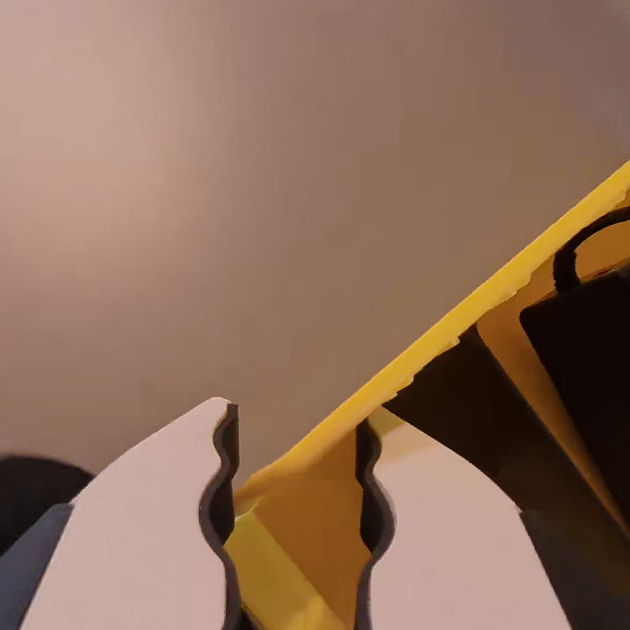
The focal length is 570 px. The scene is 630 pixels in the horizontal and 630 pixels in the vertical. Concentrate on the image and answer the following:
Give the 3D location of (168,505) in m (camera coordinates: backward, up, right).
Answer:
(-0.088, -0.032, -0.024)

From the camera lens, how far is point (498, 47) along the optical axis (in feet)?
0.976

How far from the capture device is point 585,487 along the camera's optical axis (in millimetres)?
170

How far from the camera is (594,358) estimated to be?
207 millimetres

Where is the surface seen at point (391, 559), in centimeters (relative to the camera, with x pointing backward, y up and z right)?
(-7.8, -3.6, 1.1)

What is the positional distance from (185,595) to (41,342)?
0.136 meters

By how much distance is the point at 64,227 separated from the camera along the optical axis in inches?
7.87

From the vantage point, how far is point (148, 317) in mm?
199

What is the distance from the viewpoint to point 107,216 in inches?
8.13

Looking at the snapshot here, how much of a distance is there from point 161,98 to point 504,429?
0.552 feet

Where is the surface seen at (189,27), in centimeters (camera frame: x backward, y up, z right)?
(-24.4, 10.2, -4.8)

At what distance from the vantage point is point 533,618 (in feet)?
0.226

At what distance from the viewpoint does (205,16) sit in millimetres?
248

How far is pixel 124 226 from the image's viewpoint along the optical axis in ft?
0.680
